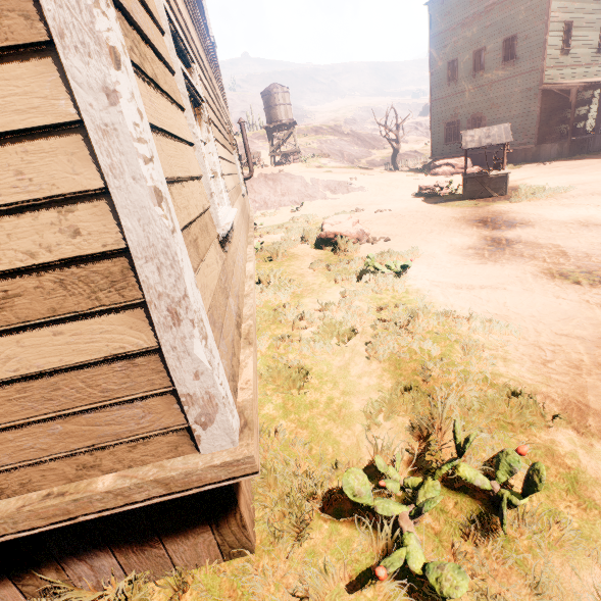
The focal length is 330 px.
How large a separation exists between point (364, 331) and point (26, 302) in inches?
148

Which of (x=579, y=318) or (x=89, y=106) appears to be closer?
(x=89, y=106)

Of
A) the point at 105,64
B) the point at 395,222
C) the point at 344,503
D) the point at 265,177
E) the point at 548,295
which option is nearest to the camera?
the point at 105,64

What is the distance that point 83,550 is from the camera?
6.27 ft

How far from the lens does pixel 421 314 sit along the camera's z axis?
4.08 metres

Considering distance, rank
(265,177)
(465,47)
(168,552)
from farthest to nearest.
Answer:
(465,47) → (265,177) → (168,552)

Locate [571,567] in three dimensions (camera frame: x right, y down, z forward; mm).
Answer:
(1414, 1389, 1704)

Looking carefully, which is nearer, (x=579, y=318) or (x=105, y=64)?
(x=105, y=64)

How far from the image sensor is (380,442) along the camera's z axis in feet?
9.04

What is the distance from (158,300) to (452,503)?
227cm

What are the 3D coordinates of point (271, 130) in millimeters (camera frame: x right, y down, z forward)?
(-2537, -15310, 29048)

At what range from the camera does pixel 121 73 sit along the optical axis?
1.05 m

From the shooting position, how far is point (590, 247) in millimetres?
5881

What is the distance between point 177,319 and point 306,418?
7.14ft

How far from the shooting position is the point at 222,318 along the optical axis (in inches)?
79.2

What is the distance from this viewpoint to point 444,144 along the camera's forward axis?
24885mm

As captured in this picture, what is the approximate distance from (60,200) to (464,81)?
28256 millimetres

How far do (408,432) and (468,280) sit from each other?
3.59 meters

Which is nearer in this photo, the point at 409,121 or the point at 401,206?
the point at 401,206

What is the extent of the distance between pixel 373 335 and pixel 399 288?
1.44m

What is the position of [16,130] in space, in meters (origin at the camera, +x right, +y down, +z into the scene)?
(-0.91, -0.55, 1.05)

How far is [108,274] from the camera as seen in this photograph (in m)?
1.26

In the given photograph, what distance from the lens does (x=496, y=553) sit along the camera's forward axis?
1.90 metres
